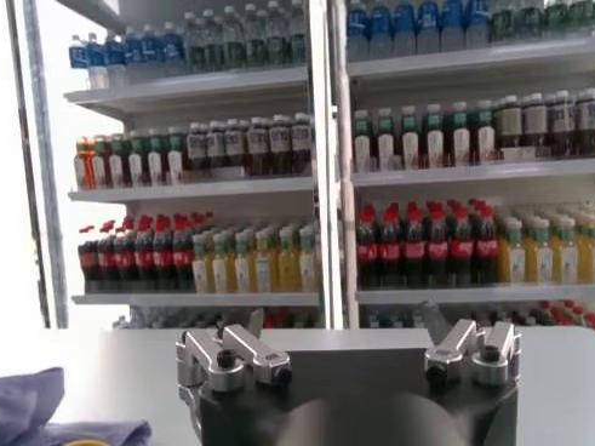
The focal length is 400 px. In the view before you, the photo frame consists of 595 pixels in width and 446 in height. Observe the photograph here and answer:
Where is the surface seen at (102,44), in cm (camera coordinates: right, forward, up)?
(-63.9, 139.2, 58.9)

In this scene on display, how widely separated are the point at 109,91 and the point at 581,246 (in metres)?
1.52

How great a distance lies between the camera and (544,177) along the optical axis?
4.399 ft

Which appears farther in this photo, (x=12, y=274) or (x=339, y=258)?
(x=12, y=274)

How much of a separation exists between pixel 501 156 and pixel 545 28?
0.39 m

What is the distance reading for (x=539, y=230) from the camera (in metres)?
1.06

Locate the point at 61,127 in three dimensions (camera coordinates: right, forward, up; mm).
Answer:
(-1192, 2157, 482)

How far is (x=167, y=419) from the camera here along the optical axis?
0.48 metres

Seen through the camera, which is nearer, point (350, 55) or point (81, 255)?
point (350, 55)

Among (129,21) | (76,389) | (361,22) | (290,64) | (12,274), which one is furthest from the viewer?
(12,274)

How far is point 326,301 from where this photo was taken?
1.10m

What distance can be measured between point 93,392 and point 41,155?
1.97m

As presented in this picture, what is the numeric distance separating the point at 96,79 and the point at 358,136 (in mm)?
912

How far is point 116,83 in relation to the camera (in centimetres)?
141.5

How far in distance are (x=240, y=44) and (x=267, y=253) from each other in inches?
26.59

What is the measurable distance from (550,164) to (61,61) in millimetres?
2265

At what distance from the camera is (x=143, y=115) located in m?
1.64

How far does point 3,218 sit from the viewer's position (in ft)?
7.06

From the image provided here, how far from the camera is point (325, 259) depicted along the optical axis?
43.01 inches

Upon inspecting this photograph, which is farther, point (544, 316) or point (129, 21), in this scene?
point (129, 21)

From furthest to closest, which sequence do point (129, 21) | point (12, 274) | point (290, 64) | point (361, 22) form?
point (12, 274) > point (129, 21) > point (290, 64) > point (361, 22)

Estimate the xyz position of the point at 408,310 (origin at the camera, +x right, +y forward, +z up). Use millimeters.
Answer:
(383, 1342, -301)

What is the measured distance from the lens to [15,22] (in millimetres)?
1350
